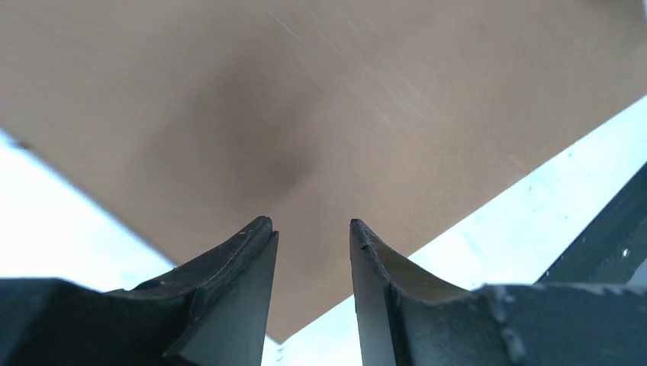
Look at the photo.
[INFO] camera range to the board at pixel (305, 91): 19.2 cm
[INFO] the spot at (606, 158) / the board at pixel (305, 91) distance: 34.6 cm
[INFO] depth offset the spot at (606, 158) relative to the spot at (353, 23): 15.6 cm
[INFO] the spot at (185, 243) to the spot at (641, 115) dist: 45.5 cm
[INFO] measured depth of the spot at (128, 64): 16.5 cm
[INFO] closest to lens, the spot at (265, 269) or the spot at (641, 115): The spot at (265, 269)
